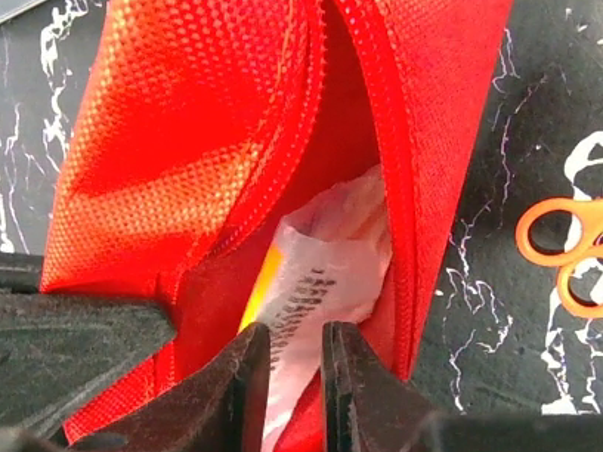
Input: How much distance separates the camera from pixel x=246, y=412, in centimetres?
Output: 11.3cm.
Input: What is the distance between the camera and the white packet @ x=328, y=269, in centimetres?
Output: 14.0cm.
Input: Pixel x=142, y=77: more than 20cm from the lens or not?
Output: No.
